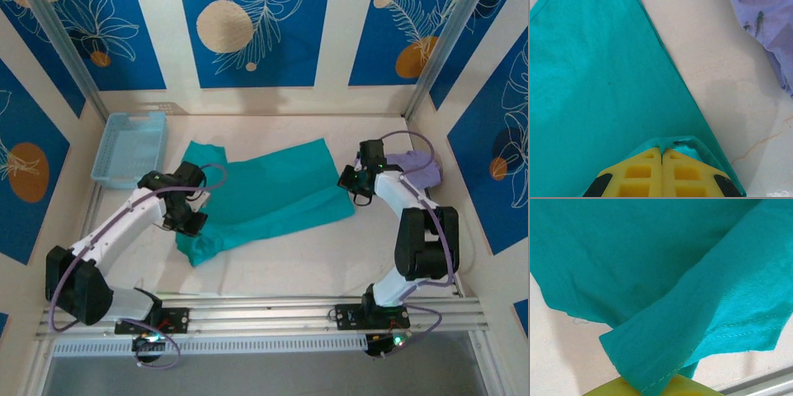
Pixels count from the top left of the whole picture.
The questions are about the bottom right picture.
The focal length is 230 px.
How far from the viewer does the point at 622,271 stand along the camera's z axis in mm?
193

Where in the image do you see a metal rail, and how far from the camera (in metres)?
[789,384], 0.259 metres

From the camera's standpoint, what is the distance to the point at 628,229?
0.598 ft

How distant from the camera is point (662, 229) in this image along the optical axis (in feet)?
0.603

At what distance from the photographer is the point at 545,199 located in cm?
16.8

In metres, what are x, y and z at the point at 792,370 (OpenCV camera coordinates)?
(0.142, 0.079, 0.257)

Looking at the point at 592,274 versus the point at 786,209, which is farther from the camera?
the point at 592,274

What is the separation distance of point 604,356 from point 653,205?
0.147m

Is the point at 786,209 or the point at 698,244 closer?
the point at 786,209

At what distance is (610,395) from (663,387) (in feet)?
0.056

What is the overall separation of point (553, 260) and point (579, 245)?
0.026 meters

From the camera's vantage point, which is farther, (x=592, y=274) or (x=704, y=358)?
(x=704, y=358)

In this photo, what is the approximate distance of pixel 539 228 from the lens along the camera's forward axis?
175mm

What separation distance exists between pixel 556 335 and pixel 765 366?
21.5cm

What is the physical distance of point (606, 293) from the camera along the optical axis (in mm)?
198

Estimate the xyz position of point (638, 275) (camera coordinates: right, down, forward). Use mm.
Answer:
(-20, -18, 196)

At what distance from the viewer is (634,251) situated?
0.619 feet

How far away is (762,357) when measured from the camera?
0.245 m

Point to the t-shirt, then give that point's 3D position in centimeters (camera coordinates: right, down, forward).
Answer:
(666, 255), at (0.4, -3.5, 19.2)
